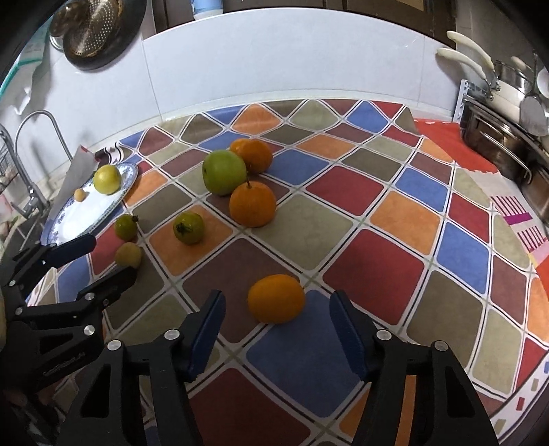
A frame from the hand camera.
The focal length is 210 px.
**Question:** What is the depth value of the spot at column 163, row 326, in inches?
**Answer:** 5.2

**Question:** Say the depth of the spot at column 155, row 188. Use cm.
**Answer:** 25.5

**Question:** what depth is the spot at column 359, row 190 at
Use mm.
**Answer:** 217

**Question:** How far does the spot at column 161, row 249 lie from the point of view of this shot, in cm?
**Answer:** 18.1

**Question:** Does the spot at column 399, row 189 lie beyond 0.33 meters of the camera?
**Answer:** Nope

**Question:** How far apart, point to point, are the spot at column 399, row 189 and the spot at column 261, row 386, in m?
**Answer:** 0.237

